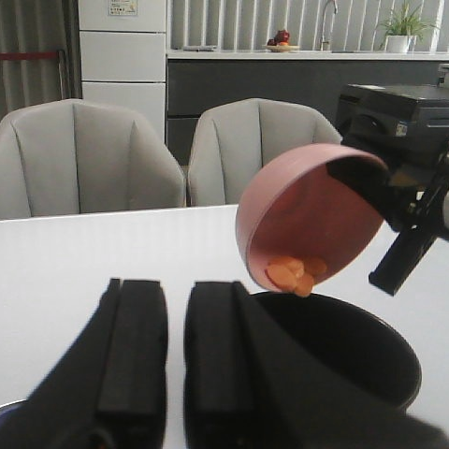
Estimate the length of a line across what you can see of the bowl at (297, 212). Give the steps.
Physical span ≈ 11.8 cm
Edges: (237, 212), (381, 223)
Span in pixels = √((381 - 237)² + (223 - 212)²) = 144 px
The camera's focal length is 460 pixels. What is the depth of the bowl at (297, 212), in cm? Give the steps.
Depth = focal length · physical span / span in pixels = 460 · 11.8 / 144 = 37.7 cm
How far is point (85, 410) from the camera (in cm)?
6.8
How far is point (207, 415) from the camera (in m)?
0.079
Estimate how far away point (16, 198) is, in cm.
103.9
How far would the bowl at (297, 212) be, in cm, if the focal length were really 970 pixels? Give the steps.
Depth = focal length · physical span / span in pixels = 970 · 11.8 / 144 = 79.5 cm
